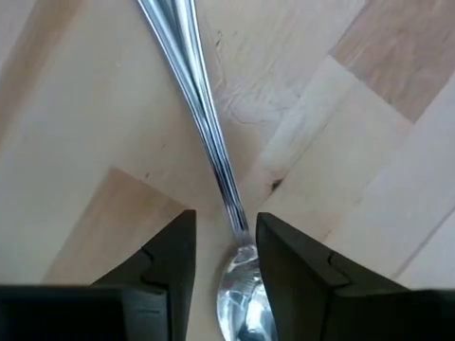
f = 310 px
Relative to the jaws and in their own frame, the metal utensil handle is 0.015 meters to the left, 0.055 meters up and 0.010 meters forward.
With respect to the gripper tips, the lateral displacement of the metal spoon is 0.009 meters to the right.
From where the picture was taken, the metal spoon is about 0.126 meters away.
